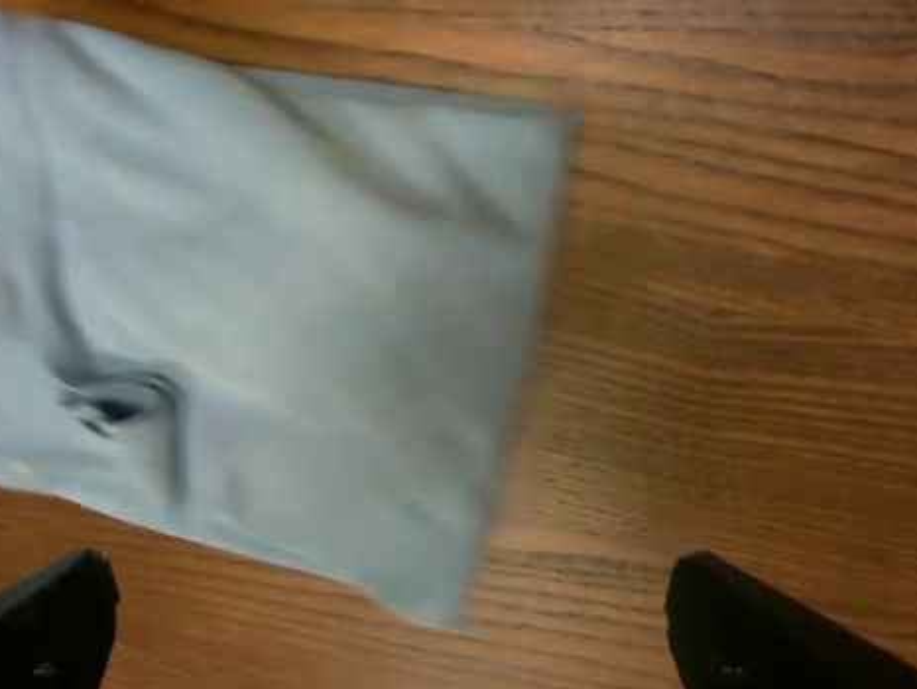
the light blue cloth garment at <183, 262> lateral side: left
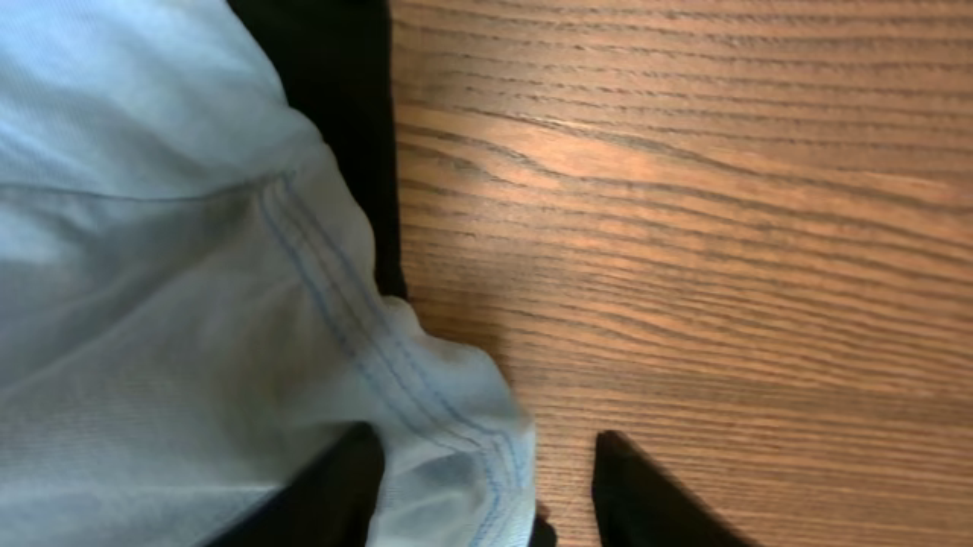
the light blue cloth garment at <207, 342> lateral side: left
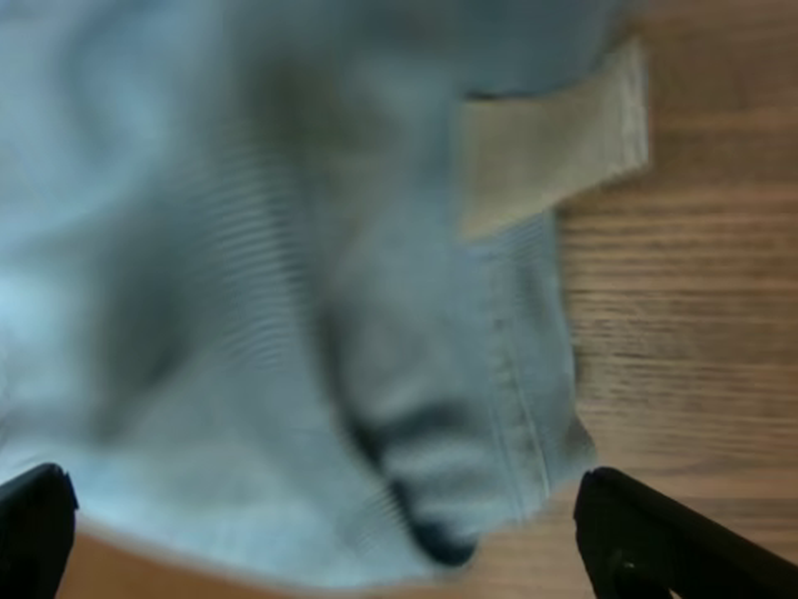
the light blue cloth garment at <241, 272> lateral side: left
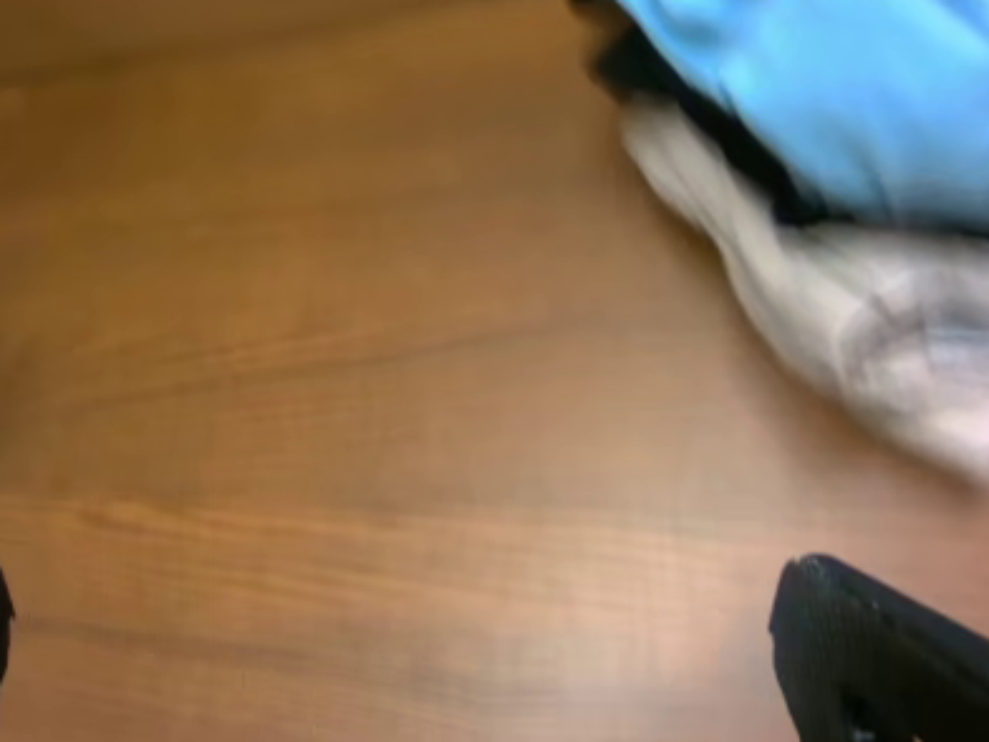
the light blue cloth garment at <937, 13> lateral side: right
